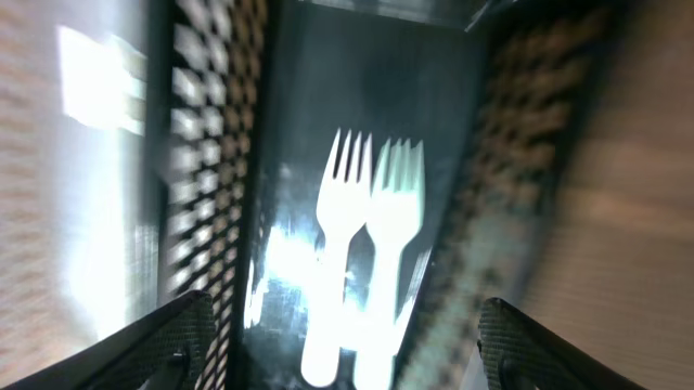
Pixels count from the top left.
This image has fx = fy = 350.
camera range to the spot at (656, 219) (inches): 7.3
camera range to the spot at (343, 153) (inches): 7.5
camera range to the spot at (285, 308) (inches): 8.8
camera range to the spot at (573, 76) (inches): 6.7
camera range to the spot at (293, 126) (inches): 7.5
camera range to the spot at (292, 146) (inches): 7.6
